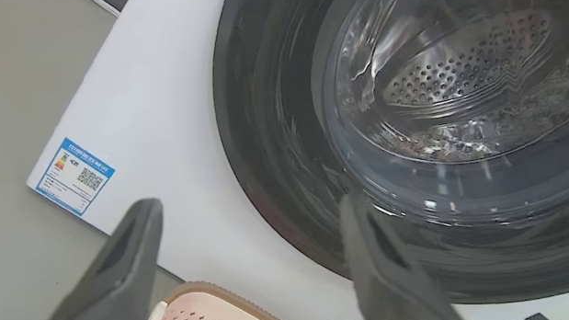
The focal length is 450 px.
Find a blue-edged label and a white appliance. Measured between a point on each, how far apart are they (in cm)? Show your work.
Blue-edged label: pixel (78, 174), depth ≈ 55.5 cm
White appliance: pixel (135, 149), depth ≈ 51.6 cm
Offset across the image ≈ 8.6 cm
Depth offset = 55.5 - 51.6 = 3.9 cm
Total distance = √(offset across the image² + depth offset²) = √(8.6² + 3.9²) = 9.4 cm
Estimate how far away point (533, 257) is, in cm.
46.7
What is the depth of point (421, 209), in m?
0.50
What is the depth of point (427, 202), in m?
0.50
